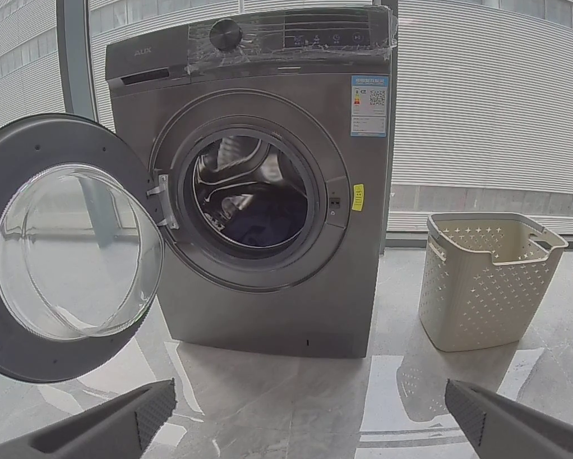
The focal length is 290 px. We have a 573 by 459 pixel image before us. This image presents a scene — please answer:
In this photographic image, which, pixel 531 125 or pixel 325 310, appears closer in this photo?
pixel 325 310

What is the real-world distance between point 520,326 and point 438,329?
0.894 feet

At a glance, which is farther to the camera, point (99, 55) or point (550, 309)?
point (99, 55)

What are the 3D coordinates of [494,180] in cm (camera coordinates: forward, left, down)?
(120.6, -100.7, -24.5)

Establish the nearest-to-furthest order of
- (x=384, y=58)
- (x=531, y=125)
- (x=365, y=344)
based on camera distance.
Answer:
(x=384, y=58), (x=365, y=344), (x=531, y=125)

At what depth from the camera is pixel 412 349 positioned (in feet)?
2.54

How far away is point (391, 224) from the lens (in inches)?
53.44

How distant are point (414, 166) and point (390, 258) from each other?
43.0 centimetres

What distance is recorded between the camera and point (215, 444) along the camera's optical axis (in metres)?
0.56

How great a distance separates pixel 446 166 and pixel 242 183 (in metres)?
1.02

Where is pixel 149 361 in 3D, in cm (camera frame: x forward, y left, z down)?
(78.4, 41.5, 39.3)

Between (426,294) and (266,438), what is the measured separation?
59.9 centimetres

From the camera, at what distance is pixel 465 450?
472 millimetres

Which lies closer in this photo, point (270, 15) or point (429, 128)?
point (270, 15)

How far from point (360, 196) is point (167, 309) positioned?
61.4 centimetres

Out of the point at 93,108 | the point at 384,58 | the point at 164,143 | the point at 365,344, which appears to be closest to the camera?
the point at 384,58

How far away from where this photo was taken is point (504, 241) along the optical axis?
0.83 metres

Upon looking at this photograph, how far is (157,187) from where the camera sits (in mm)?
624

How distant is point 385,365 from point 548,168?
1312 mm

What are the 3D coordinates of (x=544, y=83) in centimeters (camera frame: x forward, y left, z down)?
(96.2, -118.1, -68.9)

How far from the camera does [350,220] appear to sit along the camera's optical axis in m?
0.59

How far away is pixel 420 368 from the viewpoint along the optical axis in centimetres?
70.7

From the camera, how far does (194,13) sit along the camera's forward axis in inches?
43.56
